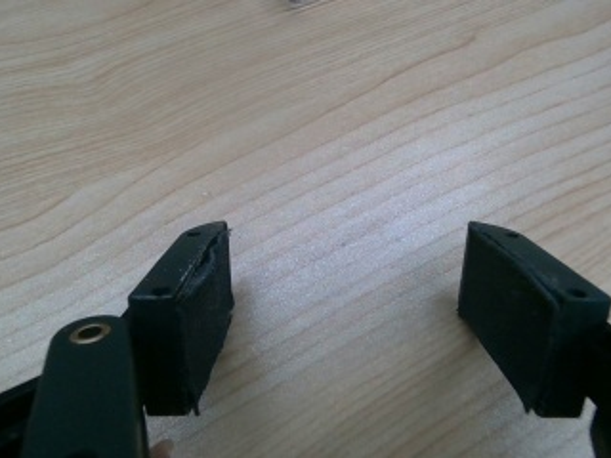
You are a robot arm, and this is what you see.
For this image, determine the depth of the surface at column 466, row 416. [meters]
0.093 m.

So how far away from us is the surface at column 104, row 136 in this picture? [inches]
5.3 in.

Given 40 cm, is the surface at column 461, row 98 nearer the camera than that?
Yes.

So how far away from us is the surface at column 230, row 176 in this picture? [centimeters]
12.7 cm.

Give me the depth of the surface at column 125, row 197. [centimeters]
12.3 cm.

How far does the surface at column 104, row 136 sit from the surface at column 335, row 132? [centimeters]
7.6 cm.

